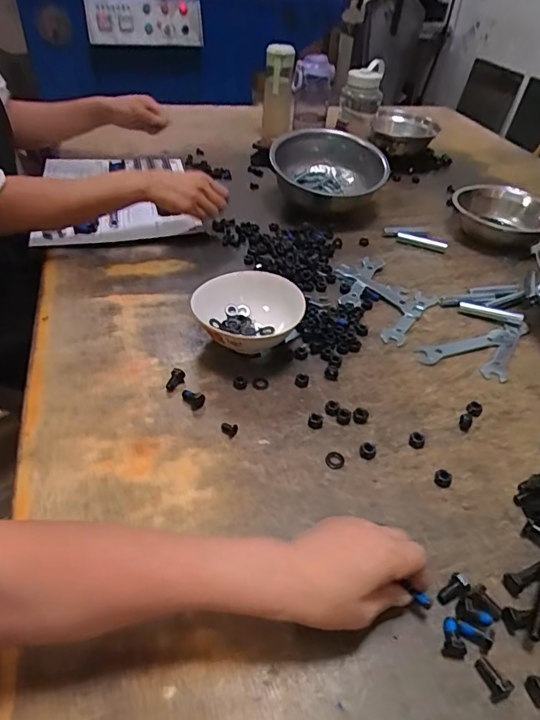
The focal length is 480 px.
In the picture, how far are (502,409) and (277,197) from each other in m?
0.615

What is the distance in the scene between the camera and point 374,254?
854 millimetres

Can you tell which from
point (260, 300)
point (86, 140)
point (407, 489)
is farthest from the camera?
point (86, 140)

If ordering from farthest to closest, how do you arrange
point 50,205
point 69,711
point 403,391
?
1. point 50,205
2. point 403,391
3. point 69,711

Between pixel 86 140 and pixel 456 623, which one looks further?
pixel 86 140

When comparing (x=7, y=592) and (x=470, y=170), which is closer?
(x=7, y=592)

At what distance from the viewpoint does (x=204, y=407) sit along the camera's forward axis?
53.8 centimetres

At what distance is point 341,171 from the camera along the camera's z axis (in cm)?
101.8

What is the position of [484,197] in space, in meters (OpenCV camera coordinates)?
(0.433, -0.327, 0.973)

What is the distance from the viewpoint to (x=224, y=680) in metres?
0.348

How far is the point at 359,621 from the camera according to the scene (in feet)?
1.126

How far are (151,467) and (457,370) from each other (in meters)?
0.407

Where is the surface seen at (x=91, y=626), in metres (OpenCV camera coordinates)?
(-0.112, 0.166, 0.296)

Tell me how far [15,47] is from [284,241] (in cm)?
172.1

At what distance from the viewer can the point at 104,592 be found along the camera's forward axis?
294mm

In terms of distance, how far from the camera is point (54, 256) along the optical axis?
0.750 meters

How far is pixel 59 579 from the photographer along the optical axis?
28.6 centimetres

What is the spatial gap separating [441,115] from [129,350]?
4.797ft

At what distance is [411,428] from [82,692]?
0.394 metres

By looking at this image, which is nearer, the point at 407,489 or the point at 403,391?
the point at 407,489

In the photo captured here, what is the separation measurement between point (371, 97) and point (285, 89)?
1.020 feet

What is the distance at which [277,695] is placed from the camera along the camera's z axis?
0.344m

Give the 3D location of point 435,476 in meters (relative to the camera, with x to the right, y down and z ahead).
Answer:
(0.171, 0.121, 0.495)
